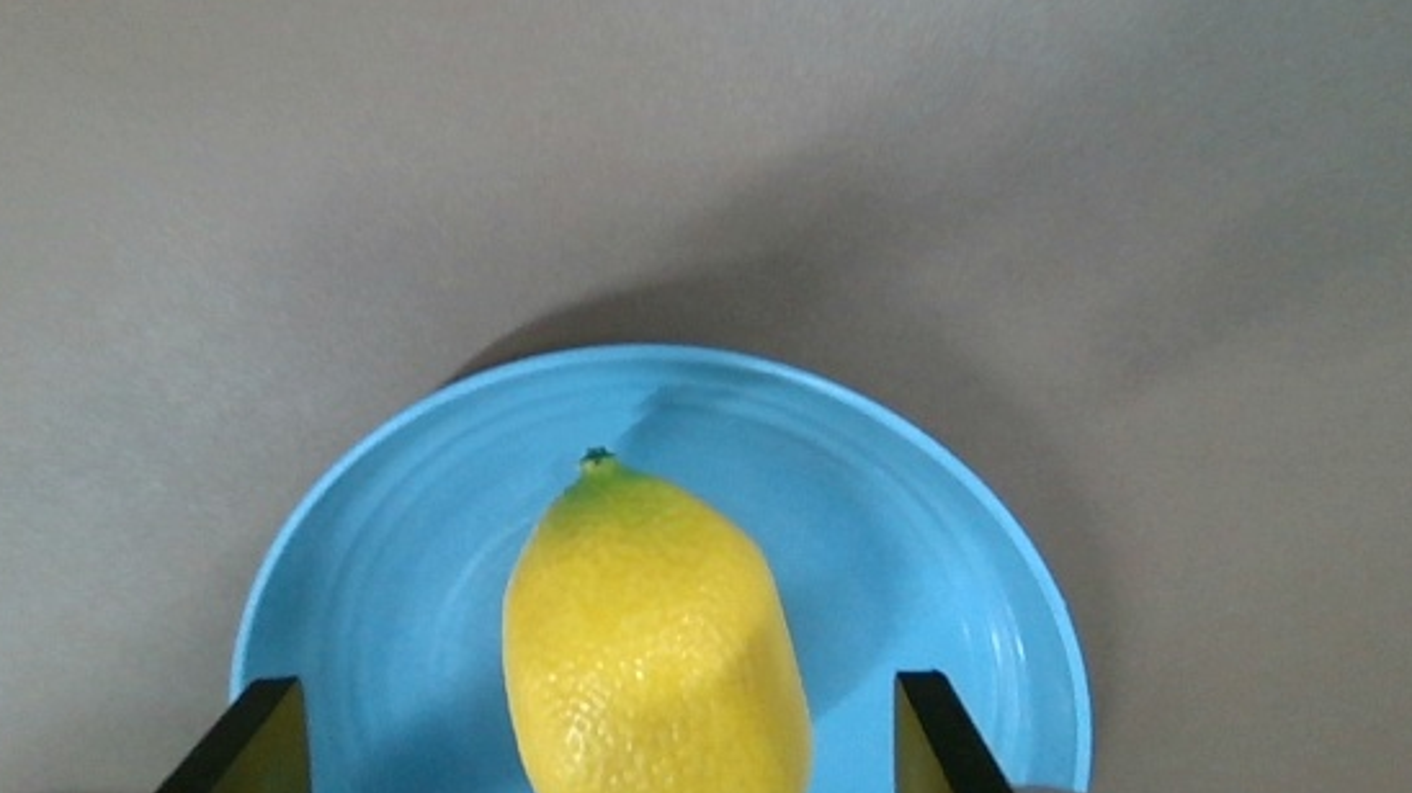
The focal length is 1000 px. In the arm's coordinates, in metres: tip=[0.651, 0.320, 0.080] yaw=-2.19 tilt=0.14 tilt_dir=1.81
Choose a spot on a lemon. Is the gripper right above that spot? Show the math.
Lemon: pixel (655, 670)
Spot straight below the gripper: (618, 628)
Error right in the image: about 0.007 m
Error up in the image: about -0.007 m
Image right, in the arm's axes = (cos(yaw), sin(yaw)) = (cos(-2.19), sin(-2.19)) = (-0.580, -0.814)
Image up, in the arm's axes = (-sin(yaw), cos(yaw)) = (0.814, -0.580)
Move = error right * image right + error up * image up = 0.007 * (-0.580, -0.814) + (-0.007) * (0.814, -0.580) = (-0.010, -0.002) m
Target = tip + move = (0.651, 0.320) + (-0.010, -0.002) = (0.641, 0.318) m
Length of the move = sqrt((-0.010)^2 + (-0.002)^2) = 0.010 m
Lined up (within 0.02 m)? 0.010 < 0.02, so yes
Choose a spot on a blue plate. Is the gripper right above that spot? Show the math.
Blue plate: pixel (931, 554)
Spot straight below the gripper: (618, 628)
Error right in the image: about 0.066 m
Error up in the image: about -0.008 m (as if seen from straight overhead; perspective puts the point's pixel above the landing spot)
Image right, in the arm's axes = (cos(yaw), sin(yaw)) = (cos(-2.19), sin(-2.19)) = (-0.580, -0.814)
Image up, in the arm's axes = (-sin(yaw), cos(yaw)) = (0.814, -0.580)
Move = error right * image right + error up * image up = 0.066 * (-0.580, -0.814) + (-0.008) * (0.814, -0.580) = (-0.045, -0.049) m
Target = tip + move = (0.651, 0.320) + (-0.045, -0.049) = (0.606, 0.271) m
Length of the move = sqrt((-0.045)^2 + (-0.049)^2) = 0.067 m
Lined up (within 0.02 m)? 0.067 >= 0.02, so no
